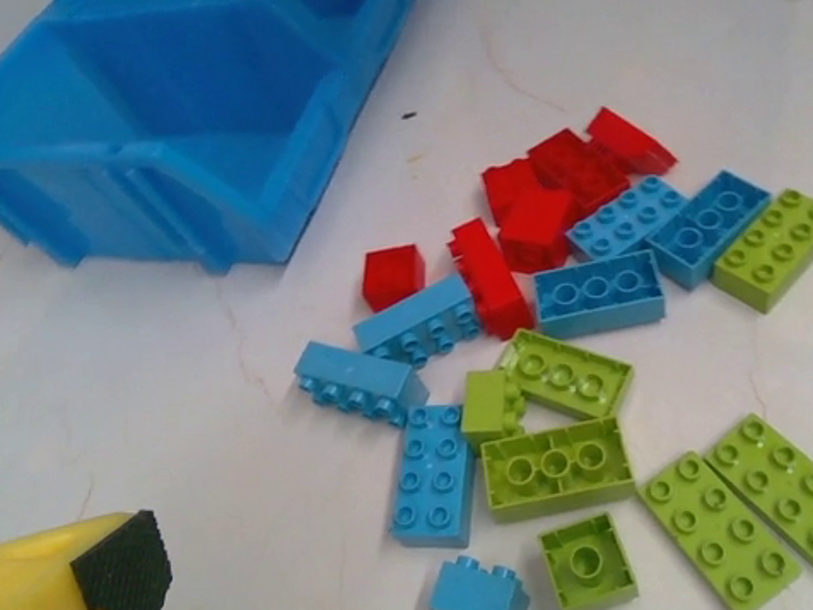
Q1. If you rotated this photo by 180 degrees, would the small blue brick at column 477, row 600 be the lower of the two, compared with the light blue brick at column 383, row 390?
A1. no

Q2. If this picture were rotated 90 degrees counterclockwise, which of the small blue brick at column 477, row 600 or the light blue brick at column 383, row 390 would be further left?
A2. the light blue brick

